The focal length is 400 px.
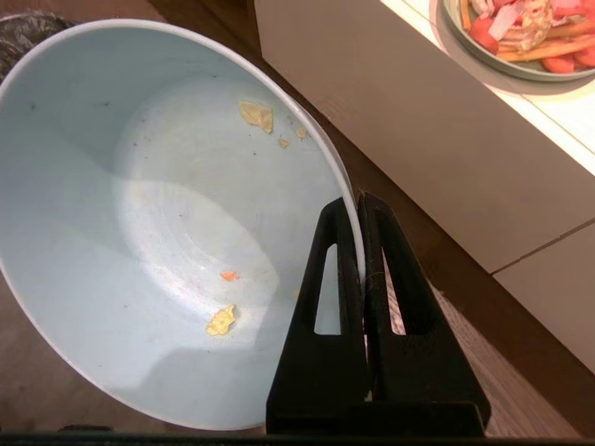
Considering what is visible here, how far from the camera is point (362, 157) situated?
2.721 ft

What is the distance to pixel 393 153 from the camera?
2.061 ft

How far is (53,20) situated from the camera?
0.59 metres

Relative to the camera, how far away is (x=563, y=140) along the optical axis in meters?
0.37

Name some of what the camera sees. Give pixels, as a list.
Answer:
- dish (142, 217)

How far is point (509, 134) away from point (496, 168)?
5.7cm

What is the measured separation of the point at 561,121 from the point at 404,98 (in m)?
0.20

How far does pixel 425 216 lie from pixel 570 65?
43.4cm

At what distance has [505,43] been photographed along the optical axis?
1.227 feet

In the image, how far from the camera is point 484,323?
706 millimetres

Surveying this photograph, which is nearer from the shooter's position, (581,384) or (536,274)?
(536,274)

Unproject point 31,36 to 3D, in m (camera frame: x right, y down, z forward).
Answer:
(-0.377, -0.264, 0.591)

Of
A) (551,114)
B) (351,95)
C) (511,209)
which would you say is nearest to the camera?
(551,114)

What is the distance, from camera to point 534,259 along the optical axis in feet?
1.66

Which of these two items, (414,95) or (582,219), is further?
(414,95)

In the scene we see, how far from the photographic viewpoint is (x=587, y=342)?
0.53 meters

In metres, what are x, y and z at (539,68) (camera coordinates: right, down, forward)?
(0.233, -0.150, 0.373)

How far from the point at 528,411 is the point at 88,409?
73.6 centimetres
